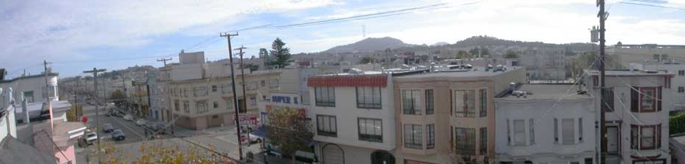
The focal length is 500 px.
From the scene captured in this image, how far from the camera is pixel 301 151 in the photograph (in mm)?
34905

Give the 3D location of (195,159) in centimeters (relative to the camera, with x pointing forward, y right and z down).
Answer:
(1196, -325, 176)

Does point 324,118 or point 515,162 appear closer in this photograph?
point 515,162

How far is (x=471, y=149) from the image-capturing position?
24825 millimetres

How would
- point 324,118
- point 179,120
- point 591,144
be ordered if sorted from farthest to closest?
point 179,120 → point 324,118 → point 591,144

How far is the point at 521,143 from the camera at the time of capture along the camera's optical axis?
23.7 m

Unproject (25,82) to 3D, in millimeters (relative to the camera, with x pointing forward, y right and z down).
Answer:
(26493, -14885, 29)

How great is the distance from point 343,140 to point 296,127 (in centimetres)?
316

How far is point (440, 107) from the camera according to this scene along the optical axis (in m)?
26.1

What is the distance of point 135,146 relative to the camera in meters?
47.0

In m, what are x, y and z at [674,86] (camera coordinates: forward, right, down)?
(45.65, 33.50, 0.38)

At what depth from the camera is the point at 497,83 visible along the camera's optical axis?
2562cm

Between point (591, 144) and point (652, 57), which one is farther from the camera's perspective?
point (652, 57)

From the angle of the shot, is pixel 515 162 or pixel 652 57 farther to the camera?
pixel 652 57

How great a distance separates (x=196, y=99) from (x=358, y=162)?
110 feet

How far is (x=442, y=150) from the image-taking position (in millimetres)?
26079

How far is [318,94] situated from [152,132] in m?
31.0

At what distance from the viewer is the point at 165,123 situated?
211 ft

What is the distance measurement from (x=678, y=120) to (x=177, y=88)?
51.4m

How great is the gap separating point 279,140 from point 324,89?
4.13 m

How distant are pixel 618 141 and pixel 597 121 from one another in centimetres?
334

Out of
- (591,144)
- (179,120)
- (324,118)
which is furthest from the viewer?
(179,120)

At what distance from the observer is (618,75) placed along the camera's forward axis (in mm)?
24644
